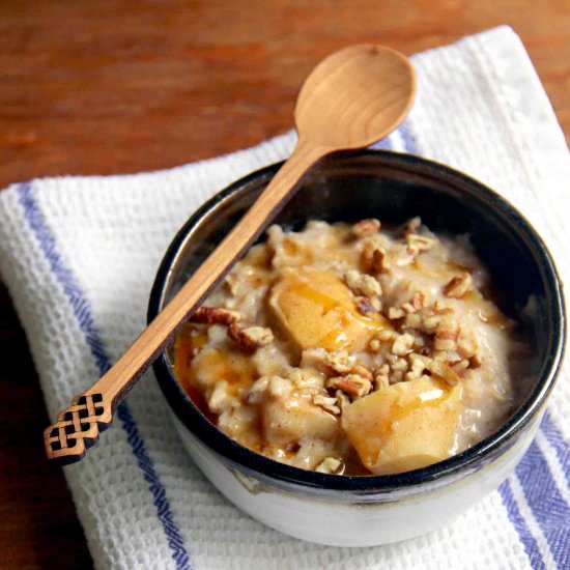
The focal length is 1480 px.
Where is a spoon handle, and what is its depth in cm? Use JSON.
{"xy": [171, 317], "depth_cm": 45.4}
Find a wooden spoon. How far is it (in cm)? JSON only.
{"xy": [323, 132], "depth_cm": 51.3}
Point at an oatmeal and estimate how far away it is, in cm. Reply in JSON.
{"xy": [351, 348], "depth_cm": 46.5}
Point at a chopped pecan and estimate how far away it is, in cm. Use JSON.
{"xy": [215, 316], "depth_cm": 47.9}
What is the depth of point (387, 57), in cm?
53.1
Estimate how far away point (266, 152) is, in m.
0.579
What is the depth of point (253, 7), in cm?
67.7
